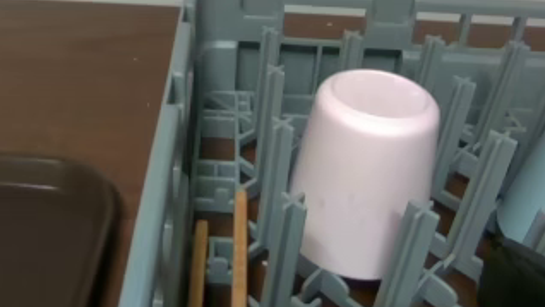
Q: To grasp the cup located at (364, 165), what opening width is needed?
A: 6.0 cm.
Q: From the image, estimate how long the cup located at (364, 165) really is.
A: 9.8 cm.
